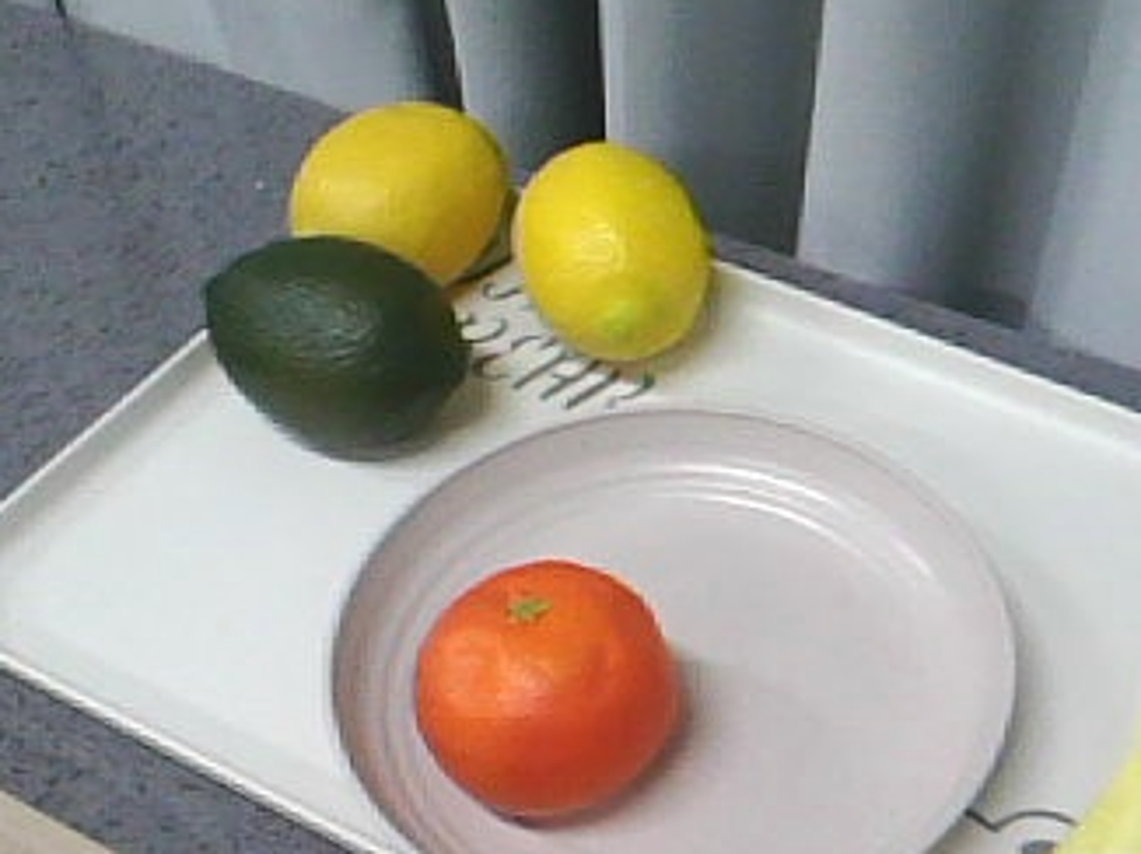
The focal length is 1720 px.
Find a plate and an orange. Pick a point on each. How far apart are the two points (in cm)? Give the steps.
Plate: at (834, 614), depth ≈ 54.0 cm
Orange: at (547, 670), depth ≈ 45.0 cm
Offset in the image plane ≈ 8.2 cm
Depth offset = 54.0 − 45.0 = 9.0 cm
Straight-line distance = √(offset in the image plane² + depth offset²) = √(8.2² + 9.0²) = 12.2 cm
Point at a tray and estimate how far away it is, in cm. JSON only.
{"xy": [166, 579], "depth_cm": 54.9}
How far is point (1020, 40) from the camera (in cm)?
58.9
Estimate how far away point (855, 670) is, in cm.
52.5
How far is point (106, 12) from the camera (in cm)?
76.0
